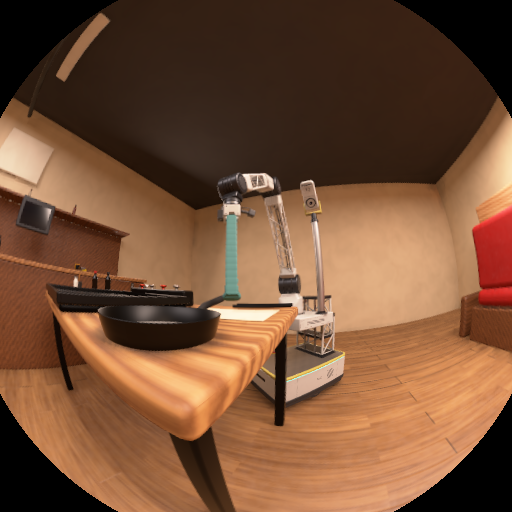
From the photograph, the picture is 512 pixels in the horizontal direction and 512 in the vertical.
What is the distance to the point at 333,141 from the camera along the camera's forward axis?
1.97 meters

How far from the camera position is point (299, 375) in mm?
886

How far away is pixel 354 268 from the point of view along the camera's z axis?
2.75m

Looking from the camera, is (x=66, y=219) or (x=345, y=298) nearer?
(x=66, y=219)

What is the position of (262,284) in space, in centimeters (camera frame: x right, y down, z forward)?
(12.2, 53.4, 324.8)

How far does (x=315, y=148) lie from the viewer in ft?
7.10

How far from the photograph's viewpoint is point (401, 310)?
7.520 feet

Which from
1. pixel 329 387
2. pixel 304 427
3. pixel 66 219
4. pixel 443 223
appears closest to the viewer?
pixel 304 427

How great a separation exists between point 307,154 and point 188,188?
2315 millimetres

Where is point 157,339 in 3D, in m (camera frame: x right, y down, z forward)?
(-0.136, 0.115, 0.197)

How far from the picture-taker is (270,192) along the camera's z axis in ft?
3.44

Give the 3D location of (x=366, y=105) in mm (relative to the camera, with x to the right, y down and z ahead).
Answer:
(1317, -1794, 1230)

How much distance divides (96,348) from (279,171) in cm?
314.4

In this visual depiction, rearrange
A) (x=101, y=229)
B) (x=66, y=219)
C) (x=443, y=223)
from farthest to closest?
(x=443, y=223)
(x=101, y=229)
(x=66, y=219)

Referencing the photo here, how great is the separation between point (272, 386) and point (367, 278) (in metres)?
2.58

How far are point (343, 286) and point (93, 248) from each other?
12.889 ft

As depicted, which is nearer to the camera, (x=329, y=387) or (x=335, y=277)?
(x=329, y=387)

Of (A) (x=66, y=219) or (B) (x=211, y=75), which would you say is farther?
(A) (x=66, y=219)

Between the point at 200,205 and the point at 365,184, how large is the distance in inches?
146.22

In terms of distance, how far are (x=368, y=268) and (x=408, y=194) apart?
6.361 feet

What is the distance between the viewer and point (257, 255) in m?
3.38

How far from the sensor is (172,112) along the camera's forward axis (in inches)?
55.71

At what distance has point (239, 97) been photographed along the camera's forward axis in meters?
1.36
